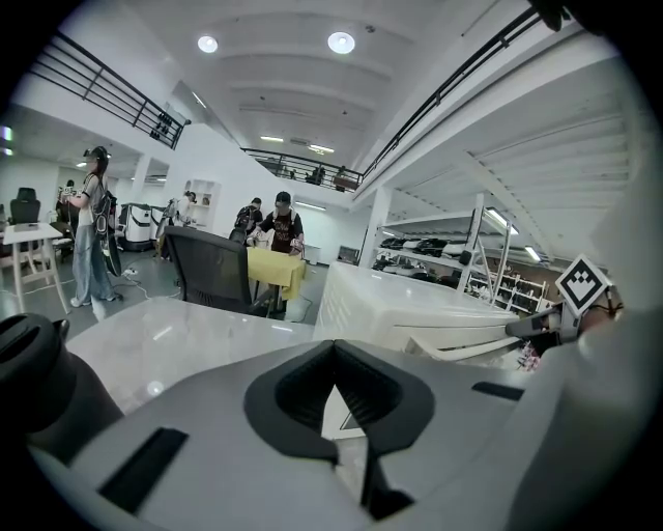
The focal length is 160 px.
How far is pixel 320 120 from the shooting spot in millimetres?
4274

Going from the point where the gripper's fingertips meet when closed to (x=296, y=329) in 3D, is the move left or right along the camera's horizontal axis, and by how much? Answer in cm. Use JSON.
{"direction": "left", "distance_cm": 12.8}

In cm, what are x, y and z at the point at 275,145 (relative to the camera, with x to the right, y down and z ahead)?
(-240.8, -510.7, 552.3)

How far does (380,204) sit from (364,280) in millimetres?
2838

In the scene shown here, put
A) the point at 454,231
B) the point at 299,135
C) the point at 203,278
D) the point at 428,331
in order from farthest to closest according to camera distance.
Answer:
the point at 299,135
the point at 454,231
the point at 203,278
the point at 428,331

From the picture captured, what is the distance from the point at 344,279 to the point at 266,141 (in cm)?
796.8

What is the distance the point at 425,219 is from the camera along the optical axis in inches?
58.99

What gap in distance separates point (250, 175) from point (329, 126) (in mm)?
3661

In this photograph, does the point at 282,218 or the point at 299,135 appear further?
the point at 299,135

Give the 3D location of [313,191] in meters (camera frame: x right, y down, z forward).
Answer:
(-0.556, -2.268, 4.524)

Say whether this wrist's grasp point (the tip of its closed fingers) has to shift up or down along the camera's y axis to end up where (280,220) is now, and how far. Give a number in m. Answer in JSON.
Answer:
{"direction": "up", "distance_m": 0.614}

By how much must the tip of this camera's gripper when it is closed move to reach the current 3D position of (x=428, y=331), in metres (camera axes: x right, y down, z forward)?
(0.095, 0.017, 0.034)

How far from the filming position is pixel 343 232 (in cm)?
526.7

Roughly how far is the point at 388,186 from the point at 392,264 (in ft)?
4.765

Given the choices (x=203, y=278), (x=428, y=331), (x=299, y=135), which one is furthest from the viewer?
(x=299, y=135)

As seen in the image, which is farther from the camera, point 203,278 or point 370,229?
point 370,229

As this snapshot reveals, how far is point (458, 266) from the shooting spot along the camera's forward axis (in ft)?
3.236

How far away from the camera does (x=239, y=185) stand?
10.110 ft

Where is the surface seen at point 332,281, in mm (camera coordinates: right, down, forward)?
(1, 34, 320)

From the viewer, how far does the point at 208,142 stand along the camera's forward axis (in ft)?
8.659

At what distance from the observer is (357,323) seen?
0.548ft

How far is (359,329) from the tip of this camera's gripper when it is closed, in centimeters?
5.7

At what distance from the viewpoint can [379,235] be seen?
8.979 feet

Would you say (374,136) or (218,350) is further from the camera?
(374,136)

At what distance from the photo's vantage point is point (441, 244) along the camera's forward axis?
1.413m

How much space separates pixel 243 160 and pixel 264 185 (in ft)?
2.684

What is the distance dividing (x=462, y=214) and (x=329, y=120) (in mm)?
5641
